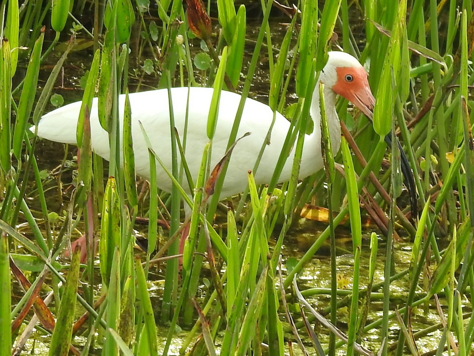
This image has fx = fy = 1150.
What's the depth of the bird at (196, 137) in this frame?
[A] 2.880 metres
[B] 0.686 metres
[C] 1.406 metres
C
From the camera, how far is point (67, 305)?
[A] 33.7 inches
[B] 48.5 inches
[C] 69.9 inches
A
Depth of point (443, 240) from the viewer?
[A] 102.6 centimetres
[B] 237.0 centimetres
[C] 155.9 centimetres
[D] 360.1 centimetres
C
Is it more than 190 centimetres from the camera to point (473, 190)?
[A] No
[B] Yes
A
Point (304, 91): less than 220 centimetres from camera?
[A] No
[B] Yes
B
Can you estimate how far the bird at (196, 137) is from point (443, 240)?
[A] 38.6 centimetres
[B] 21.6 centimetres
A
